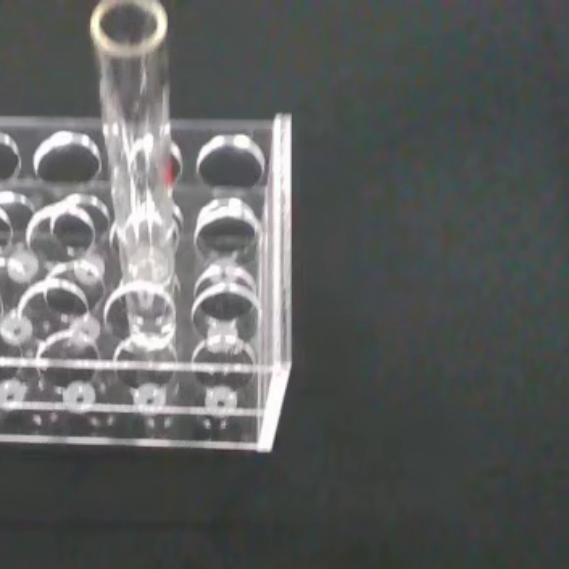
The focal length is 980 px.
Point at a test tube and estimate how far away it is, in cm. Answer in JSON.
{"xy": [128, 28], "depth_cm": 21.1}
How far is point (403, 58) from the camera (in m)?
0.39
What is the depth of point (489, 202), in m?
0.36
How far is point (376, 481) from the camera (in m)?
0.32
